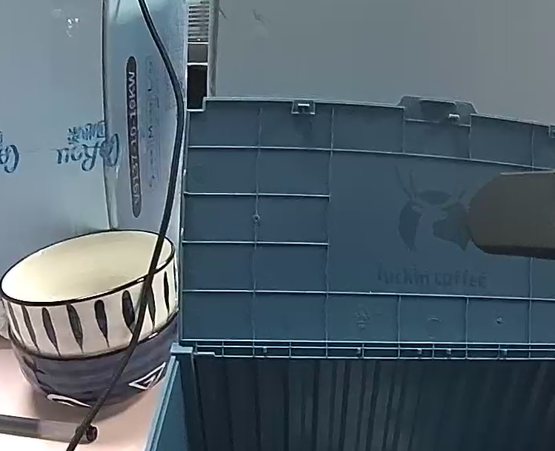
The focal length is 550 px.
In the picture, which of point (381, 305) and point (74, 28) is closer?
point (381, 305)

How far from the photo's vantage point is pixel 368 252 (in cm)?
21.2

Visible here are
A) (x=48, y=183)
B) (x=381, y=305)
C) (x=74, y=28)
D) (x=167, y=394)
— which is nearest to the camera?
(x=167, y=394)

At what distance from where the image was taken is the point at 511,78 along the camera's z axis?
1.058 ft

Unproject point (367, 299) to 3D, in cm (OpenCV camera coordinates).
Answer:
(3.5, 2.8, 21.0)

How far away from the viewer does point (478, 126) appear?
0.708ft

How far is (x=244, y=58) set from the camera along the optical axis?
32.5 cm

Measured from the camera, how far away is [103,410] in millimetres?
304

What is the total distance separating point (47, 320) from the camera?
0.876ft

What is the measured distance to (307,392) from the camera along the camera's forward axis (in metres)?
0.21

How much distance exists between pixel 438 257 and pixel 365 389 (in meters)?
0.06

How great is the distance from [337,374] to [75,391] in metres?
0.16

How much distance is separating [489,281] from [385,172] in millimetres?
60

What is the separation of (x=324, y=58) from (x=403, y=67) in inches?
1.86

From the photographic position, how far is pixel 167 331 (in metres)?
0.31

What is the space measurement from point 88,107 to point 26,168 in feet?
0.22

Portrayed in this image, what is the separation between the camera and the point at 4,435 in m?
0.28

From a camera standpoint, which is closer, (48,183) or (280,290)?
(280,290)

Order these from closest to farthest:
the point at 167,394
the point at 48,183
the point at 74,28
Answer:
the point at 167,394 < the point at 74,28 < the point at 48,183

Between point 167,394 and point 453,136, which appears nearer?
point 167,394

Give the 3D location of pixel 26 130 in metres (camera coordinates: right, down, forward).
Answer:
(-0.171, -0.071, 0.349)

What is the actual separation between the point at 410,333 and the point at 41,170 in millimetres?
273

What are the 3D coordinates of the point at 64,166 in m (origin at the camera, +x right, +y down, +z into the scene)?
(-0.143, -0.044, 0.354)
